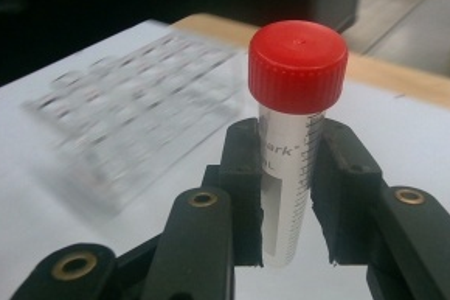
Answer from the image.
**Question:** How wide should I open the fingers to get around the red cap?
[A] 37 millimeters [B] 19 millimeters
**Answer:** [B]

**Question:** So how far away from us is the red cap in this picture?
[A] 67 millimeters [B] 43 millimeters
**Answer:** [A]

